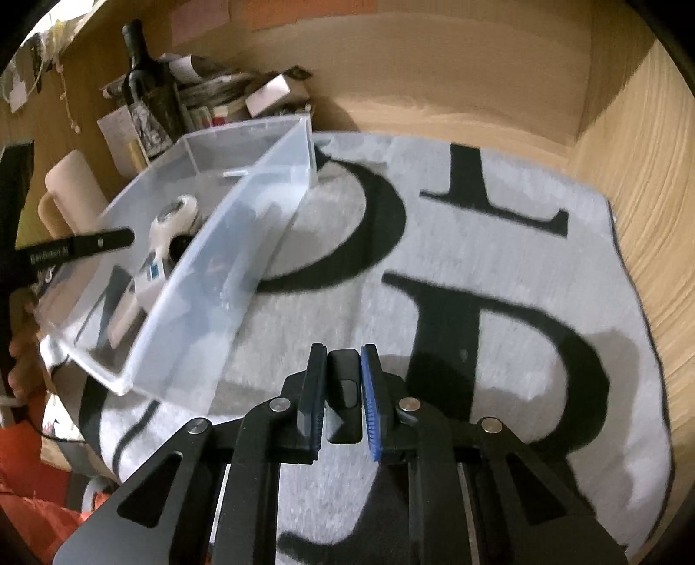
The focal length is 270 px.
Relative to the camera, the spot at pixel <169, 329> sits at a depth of 10.1 cm.
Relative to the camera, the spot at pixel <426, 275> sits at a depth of 18.4 cm.
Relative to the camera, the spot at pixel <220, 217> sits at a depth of 12.8 cm.
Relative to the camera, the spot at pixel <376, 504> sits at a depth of 9.8 cm.
